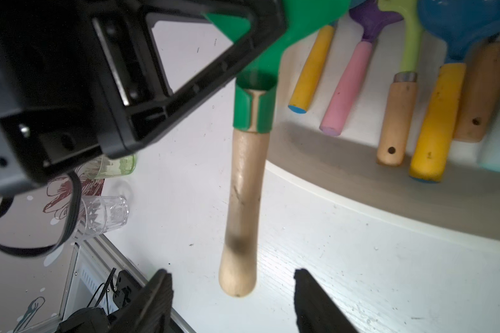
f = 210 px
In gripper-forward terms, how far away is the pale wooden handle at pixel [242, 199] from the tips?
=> About 0.9 inches along the axis.
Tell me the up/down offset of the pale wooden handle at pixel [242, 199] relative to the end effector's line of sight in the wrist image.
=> Target offset 1.0 inches up.
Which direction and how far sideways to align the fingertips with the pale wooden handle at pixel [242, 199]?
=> 0.2 inches right or so.
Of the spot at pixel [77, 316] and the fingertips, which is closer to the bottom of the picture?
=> The spot at pixel [77, 316] is nearer the bottom of the picture than the fingertips.
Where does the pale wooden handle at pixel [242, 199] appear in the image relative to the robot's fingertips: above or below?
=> The pale wooden handle at pixel [242, 199] appears above the robot's fingertips in the image.
